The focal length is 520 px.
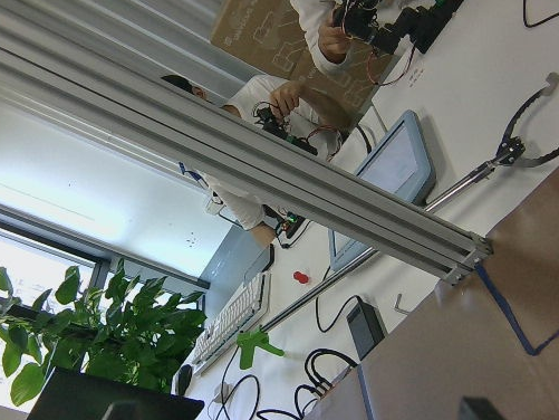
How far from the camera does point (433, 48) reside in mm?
1101

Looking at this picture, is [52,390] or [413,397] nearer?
[413,397]

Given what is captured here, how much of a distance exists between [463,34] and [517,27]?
0.150 metres

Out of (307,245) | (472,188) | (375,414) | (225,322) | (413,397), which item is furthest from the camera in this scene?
(225,322)

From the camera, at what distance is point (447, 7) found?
1.089 m

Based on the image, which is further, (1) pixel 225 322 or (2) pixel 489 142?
(1) pixel 225 322

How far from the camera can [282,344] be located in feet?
3.825

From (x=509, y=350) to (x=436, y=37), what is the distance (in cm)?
76.5

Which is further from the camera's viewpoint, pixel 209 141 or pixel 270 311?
pixel 270 311

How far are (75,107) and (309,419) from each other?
59.9 cm

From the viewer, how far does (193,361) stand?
1.609 meters

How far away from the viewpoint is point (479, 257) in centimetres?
62.0

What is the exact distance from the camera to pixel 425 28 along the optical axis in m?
1.115

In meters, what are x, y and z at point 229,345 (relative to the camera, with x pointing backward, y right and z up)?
(-1.438, -0.141, -0.379)

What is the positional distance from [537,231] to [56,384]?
0.888 m

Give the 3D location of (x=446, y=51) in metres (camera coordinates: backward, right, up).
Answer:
(-1.052, 0.331, 0.313)

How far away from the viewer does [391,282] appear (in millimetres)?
903

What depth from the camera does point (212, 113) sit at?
0.506 meters

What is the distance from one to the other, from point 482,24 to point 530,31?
146mm

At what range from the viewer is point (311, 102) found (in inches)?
61.32

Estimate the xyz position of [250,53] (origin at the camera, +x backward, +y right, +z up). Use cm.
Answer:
(-291.1, -16.3, 87.3)

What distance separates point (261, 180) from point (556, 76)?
1.588 feet

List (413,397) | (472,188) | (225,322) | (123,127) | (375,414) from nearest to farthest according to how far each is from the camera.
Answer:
(123,127) < (413,397) < (375,414) < (472,188) < (225,322)
